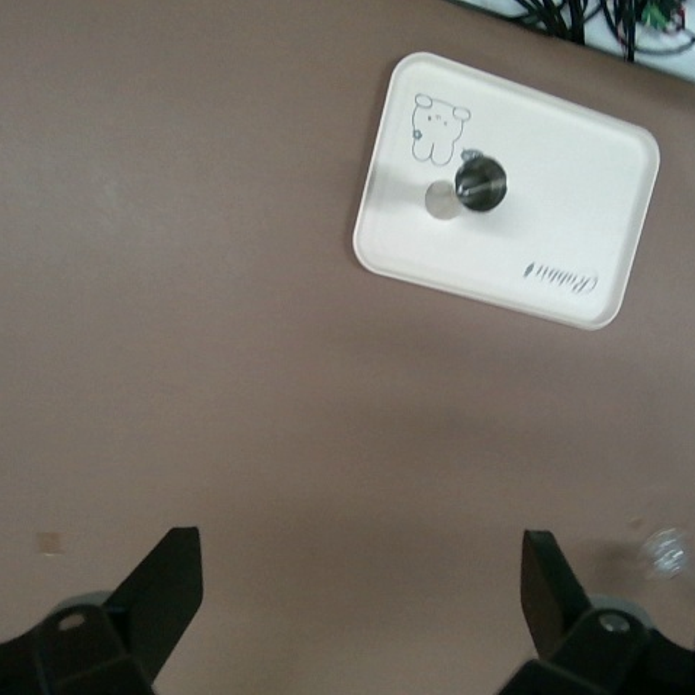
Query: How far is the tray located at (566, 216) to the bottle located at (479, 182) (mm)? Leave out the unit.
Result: 183
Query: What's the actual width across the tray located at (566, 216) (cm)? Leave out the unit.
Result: 31.0
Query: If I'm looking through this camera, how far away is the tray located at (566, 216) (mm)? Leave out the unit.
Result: 608
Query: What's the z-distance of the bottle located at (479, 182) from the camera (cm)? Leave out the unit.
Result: 46.7
